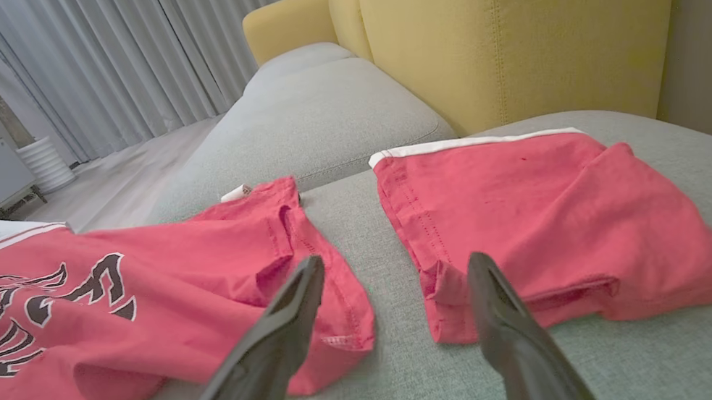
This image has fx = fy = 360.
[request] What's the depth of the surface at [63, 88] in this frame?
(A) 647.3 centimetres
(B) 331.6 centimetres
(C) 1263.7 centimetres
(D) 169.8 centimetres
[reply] (B) 331.6 centimetres
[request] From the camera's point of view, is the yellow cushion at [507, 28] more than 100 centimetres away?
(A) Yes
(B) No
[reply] (B) No
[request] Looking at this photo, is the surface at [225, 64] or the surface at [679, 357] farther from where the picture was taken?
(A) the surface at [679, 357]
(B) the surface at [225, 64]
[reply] (B) the surface at [225, 64]
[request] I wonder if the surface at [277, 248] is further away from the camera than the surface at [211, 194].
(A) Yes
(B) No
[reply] (B) No
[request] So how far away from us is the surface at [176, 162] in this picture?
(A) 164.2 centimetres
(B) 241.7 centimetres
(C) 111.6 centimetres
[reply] (B) 241.7 centimetres
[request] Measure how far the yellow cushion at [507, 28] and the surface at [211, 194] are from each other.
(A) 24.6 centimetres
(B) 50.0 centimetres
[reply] (B) 50.0 centimetres
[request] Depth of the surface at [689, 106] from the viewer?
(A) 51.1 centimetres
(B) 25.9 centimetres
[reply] (A) 51.1 centimetres
